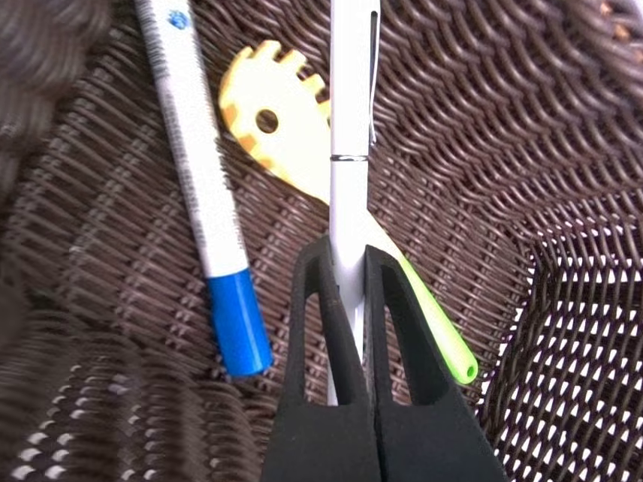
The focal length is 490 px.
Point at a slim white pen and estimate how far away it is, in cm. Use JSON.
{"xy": [344, 43], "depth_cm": 10.5}
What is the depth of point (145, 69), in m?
0.176
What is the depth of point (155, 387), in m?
0.163
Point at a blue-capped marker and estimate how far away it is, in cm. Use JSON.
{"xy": [167, 28], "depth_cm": 15.6}
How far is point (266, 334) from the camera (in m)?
0.182
